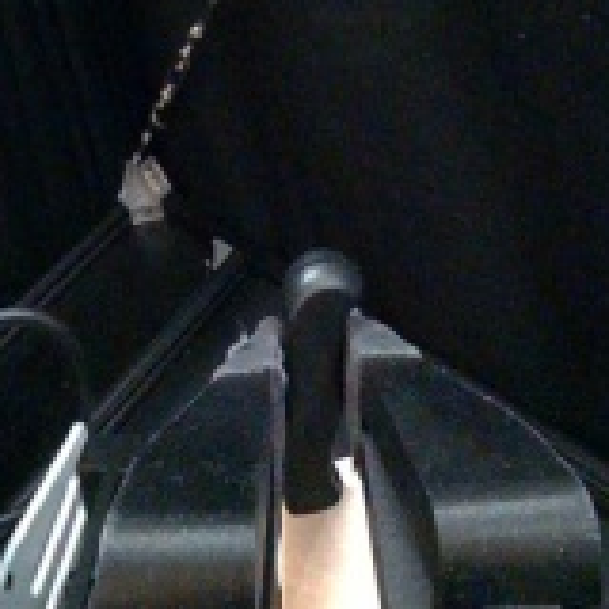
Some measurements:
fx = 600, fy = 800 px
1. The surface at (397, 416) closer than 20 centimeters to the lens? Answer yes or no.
Yes.
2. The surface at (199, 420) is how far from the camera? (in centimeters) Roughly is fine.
Roughly 10 centimeters.
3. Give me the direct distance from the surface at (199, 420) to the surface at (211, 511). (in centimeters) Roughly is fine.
Roughly 2 centimeters.
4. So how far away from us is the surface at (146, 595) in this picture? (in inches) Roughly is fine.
Roughly 3 inches.
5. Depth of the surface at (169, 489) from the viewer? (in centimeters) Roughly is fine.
Roughly 8 centimeters.
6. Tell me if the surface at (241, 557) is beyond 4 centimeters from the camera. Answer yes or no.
Yes.
